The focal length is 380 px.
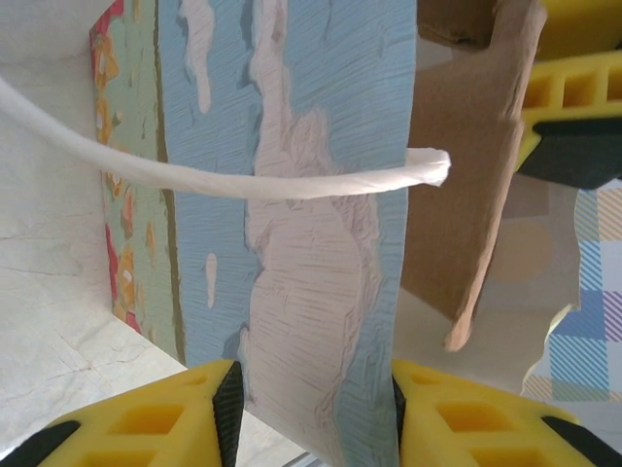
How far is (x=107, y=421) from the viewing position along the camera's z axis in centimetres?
6.2

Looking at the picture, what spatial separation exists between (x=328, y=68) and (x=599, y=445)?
0.276ft

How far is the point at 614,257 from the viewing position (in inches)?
25.28

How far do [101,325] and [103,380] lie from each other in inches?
1.58

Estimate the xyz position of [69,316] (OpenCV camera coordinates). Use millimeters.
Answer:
(-164, 57, 262)

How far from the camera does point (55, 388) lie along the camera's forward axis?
255 mm

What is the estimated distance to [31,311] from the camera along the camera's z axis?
0.813ft

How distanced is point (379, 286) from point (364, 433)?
0.033 metres

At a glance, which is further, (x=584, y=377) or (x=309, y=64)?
(x=584, y=377)

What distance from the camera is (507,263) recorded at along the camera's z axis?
176mm

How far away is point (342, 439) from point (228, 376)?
33 mm

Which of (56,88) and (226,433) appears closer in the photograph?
(226,433)

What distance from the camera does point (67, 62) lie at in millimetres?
267

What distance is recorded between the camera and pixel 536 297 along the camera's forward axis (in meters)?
0.167

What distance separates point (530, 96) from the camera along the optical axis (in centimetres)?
12.4

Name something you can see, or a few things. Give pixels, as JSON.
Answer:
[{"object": "white twisted handle", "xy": [293, 184]}, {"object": "blue-and-pink printed bag wall", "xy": [311, 244]}]

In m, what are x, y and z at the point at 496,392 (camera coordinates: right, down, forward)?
(0.035, 0.029, 0.070)

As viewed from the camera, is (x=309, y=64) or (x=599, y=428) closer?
(x=309, y=64)
